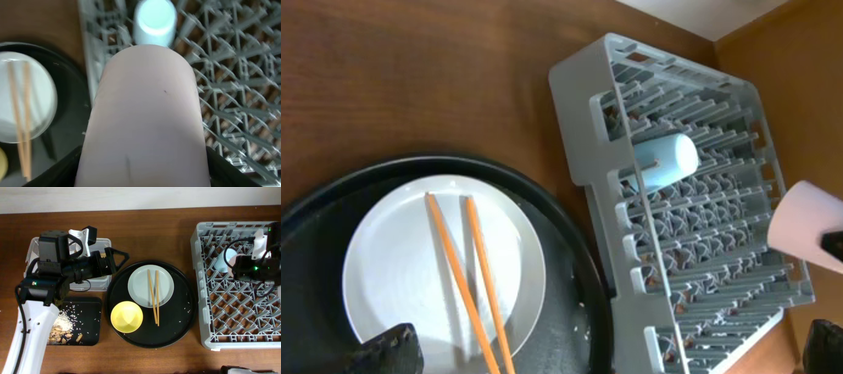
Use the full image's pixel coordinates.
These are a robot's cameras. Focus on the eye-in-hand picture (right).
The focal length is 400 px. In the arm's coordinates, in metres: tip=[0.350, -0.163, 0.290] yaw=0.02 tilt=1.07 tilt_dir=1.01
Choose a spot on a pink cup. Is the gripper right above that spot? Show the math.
Pink cup: at (815, 227)
Spot straight below the gripper: (327, 349)
Error right in the image ≈ 0.326 m
Error up in the image ≈ 0.115 m
Image right, in the arm's axes = (cos(yaw), sin(yaw)) = (cos(0.02), sin(0.02)) = (1.000, 0.020)
Image up, in the arm's axes = (-sin(yaw), cos(yaw)) = (-0.020, 1.000)
Move = error right · image right + error up · image up = 0.326 · (1.000, 0.020) + 0.115 · (-0.020, 1.000) = (0.324, 0.122) m
New position = tip + move = (0.350, -0.163) + (0.324, 0.122) = (0.674, -0.041) m
Length of the move = √(0.324² + 0.122²) = 0.346 m
Lined up (within 0.02 m)? 0.346 ≥ 0.02, so no
